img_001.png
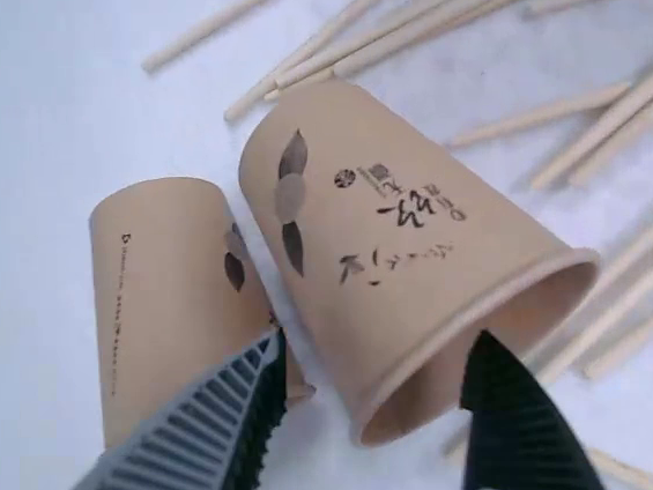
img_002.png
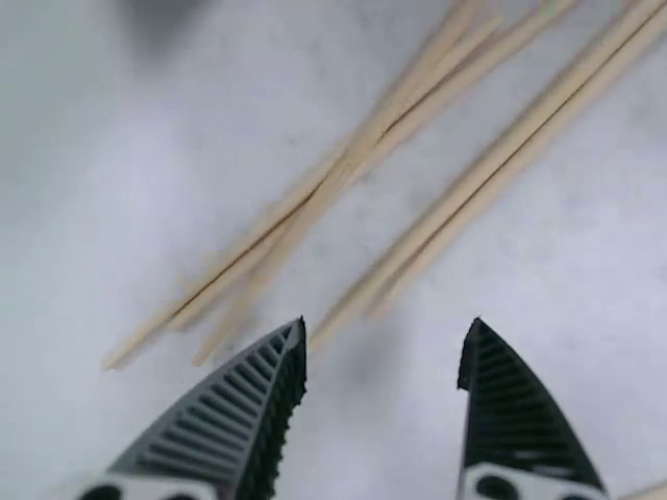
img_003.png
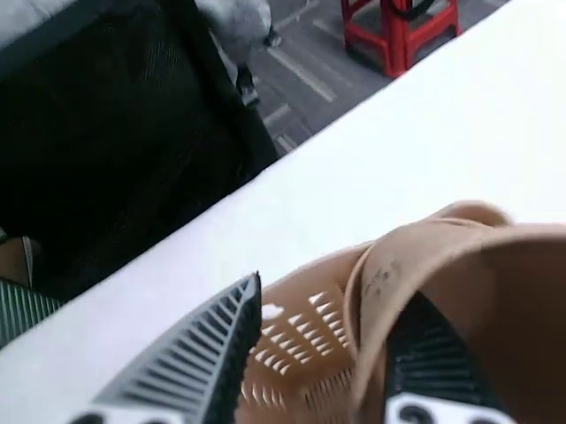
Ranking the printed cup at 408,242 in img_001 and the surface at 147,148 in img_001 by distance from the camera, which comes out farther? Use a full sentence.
Of the printed cup at 408,242 in img_001 and the surface at 147,148 in img_001, the one with the larger depth is the surface at 147,148 in img_001.
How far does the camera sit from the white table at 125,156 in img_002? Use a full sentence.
Measured from the camera, the white table at 125,156 in img_002 is 17.2 cm away.
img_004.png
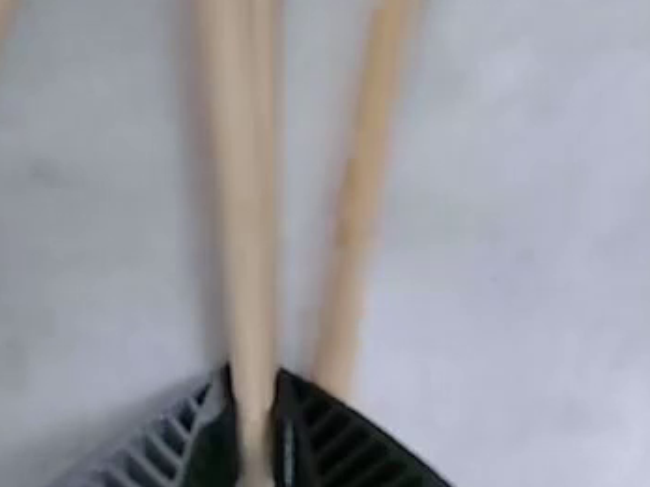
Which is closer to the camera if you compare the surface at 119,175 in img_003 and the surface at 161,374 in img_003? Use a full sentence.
Out of the surface at 119,175 in img_003 and the surface at 161,374 in img_003, closest to the camera is the surface at 161,374 in img_003.
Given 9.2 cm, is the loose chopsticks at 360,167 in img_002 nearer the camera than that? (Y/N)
N
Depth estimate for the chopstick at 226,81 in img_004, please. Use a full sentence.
Seen from the camera, the chopstick at 226,81 in img_004 lies at a depth of 12.9 cm.
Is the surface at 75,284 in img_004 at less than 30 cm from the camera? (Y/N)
Y
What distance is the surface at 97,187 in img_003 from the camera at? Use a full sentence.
Seen from the camera, the surface at 97,187 in img_003 lies at a depth of 57.7 cm.
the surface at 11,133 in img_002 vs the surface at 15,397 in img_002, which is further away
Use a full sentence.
Looking at the surface at 11,133 in img_002 and the surface at 15,397 in img_002, the one further back is the surface at 15,397 in img_002.
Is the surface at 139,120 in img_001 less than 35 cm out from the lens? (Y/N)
Y
